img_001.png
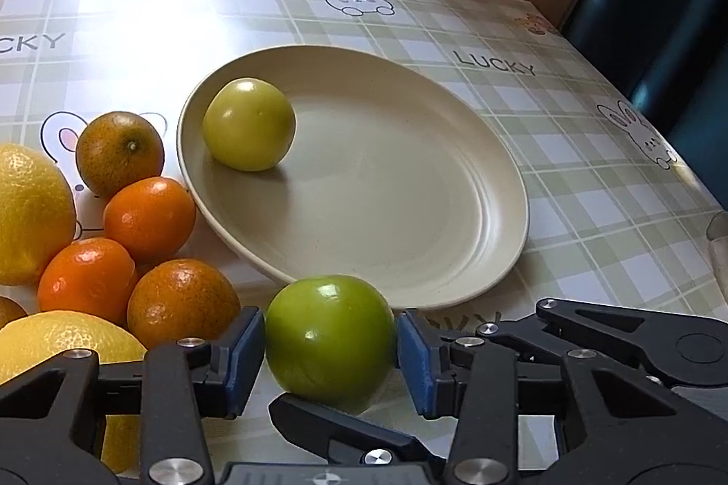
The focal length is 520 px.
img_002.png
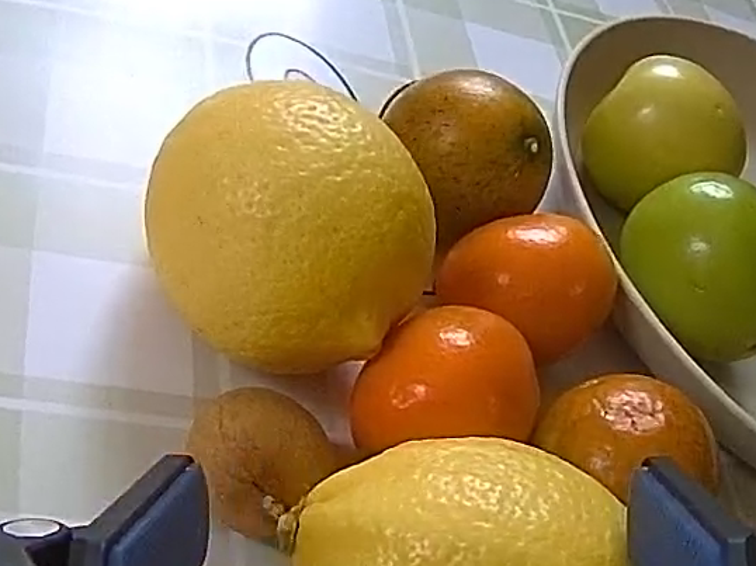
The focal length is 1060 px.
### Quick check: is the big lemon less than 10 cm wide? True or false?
True

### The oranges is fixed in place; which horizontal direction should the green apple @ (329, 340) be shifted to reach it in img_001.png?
Left

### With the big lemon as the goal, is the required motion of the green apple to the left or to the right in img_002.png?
Left

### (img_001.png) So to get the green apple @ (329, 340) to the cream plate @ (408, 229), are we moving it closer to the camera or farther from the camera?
Farther

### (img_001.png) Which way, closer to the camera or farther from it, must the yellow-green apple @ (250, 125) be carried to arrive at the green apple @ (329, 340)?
Closer

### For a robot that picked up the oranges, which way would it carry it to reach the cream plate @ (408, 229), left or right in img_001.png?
Right

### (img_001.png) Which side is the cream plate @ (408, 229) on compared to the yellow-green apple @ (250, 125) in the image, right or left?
Right

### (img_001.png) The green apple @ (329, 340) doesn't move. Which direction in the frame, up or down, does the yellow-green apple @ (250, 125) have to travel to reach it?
Down

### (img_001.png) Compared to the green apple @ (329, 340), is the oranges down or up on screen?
Up

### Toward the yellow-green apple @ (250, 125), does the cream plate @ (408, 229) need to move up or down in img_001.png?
Up

